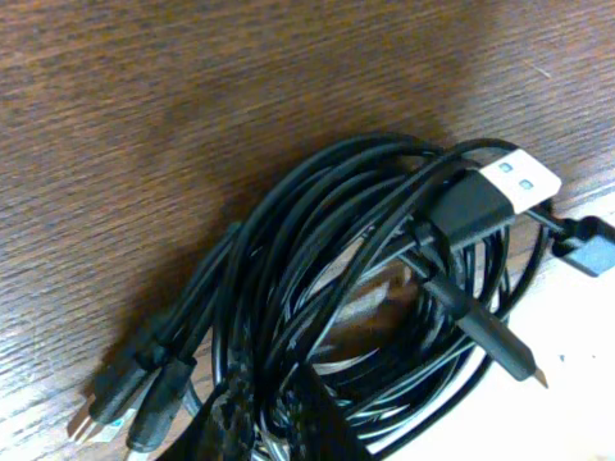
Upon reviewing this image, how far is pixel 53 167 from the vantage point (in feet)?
0.272

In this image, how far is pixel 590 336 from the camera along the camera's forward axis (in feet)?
0.660

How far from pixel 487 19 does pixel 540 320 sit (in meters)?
0.125

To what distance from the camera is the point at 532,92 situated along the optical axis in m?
0.130

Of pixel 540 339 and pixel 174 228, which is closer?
pixel 174 228

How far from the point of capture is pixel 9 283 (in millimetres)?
87

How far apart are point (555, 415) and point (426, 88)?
19.4 centimetres

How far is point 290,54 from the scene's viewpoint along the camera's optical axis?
9.5cm

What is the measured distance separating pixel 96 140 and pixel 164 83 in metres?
0.019

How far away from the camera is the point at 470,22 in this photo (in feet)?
0.366

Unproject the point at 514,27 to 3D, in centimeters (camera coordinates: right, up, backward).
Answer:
(5.7, 5.6, -11.8)

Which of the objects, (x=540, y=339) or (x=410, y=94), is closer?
(x=410, y=94)

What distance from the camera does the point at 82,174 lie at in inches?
3.38

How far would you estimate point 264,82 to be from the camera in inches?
3.73

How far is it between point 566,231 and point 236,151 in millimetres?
95

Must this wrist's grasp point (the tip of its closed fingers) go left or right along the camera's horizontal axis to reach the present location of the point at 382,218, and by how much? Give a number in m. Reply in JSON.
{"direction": "right", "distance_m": 0.024}

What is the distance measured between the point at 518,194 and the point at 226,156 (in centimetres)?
6.7

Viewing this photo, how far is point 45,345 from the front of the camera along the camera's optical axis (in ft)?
0.314

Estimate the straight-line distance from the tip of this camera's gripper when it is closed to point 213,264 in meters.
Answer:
0.030

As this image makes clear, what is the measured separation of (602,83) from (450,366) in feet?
0.342

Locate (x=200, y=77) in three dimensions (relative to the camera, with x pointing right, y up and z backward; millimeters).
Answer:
(-23, 33, -89)

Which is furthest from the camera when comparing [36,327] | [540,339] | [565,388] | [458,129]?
[565,388]

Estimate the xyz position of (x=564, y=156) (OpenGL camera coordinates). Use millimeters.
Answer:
(87, 25, -147)

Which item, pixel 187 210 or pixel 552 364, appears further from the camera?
pixel 552 364

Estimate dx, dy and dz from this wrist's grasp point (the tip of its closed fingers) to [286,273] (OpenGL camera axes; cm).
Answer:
(0.2, 2.4, -0.1)

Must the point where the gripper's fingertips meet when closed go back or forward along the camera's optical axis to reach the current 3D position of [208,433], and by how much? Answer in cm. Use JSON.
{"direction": "back", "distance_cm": 3.4}

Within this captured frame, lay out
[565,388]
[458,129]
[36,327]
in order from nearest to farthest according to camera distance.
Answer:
[36,327] → [458,129] → [565,388]
